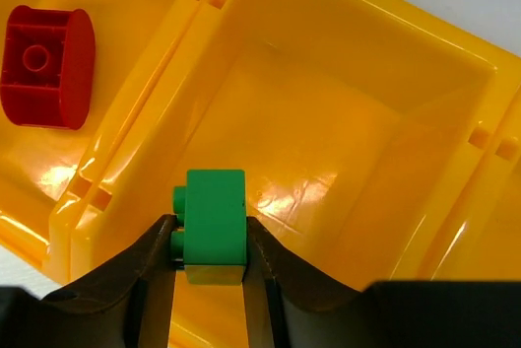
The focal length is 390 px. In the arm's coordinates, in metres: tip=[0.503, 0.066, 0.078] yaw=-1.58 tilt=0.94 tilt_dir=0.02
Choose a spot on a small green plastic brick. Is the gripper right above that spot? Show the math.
Small green plastic brick: pixel (217, 211)
Spot straight below the gripper: (207, 224)
Offset right in the image ≈ 0.005 m
Offset up in the image ≈ 0.006 m
Image right, in the arm's axes = (cos(yaw), sin(yaw)) = (cos(-1.58), sin(-1.58)) = (-0.009, -1.000)
Image up, in the arm's axes = (-sin(yaw), cos(yaw)) = (1.000, -0.009)
Move = offset right × image right + offset up × image up = 0.005 × (-0.009, -1.000) + 0.006 × (1.000, -0.009) = (0.006, -0.005) m
Goal = tip + move = (0.503, 0.066) + (0.006, -0.005) = (0.509, 0.061) m
Length of the move = √(0.006² + (-0.005)²) = 0.008 m
Lined up (within 0.02 m)? 0.008 < 0.02, so yes
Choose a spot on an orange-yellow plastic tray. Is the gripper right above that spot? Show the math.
Orange-yellow plastic tray: pixel (143, 104)
Spot straight below the gripper: (207, 224)
Offset right in the image ≈ -0.023 m
Offset up in the image ≈ 0.046 m
Image right, in the arm's axes = (cos(yaw), sin(yaw)) = (cos(-1.58), sin(-1.58)) = (-0.009, -1.000)
Image up, in the arm's axes = (-sin(yaw), cos(yaw)) = (1.000, -0.009)
Move = offset right × image right + offset up × image up = -0.023 × (-0.009, -1.000) + 0.046 × (1.000, -0.009) = (0.046, 0.023) m
Goal = tip + move = (0.503, 0.066) + (0.046, 0.023) = (0.549, 0.089) m
Length of the move = √(0.046² + 0.023²) = 0.051 m
Lined up (within 0.02 m)? 0.051 ≥ 0.02, so no
